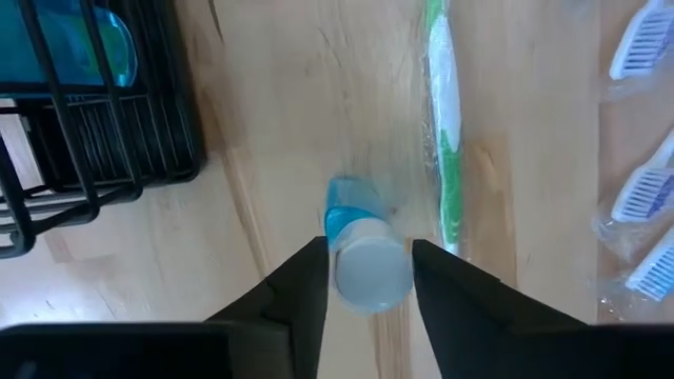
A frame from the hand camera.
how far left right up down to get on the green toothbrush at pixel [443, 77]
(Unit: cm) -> 3.9 centimeters to the right and 5.2 centimeters up.
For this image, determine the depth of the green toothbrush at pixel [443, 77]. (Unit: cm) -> 16.3 centimeters.
